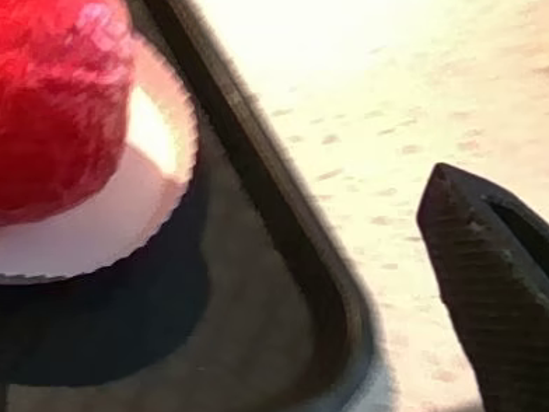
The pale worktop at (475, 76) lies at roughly 33.1 cm from the camera.
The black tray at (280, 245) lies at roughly 27.1 cm from the camera.
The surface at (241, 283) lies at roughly 26.2 cm from the camera.
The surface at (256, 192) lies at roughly 27.9 cm from the camera.
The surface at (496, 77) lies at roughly 33.2 cm from the camera.
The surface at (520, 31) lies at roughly 34.7 cm from the camera.
